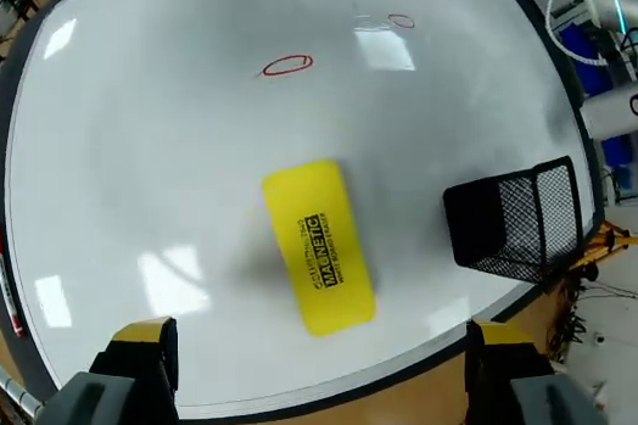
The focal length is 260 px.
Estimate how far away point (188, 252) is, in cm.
16.6
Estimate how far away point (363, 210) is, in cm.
19.1
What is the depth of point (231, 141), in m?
0.175
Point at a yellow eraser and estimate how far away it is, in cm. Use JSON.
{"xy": [308, 206], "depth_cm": 15.8}
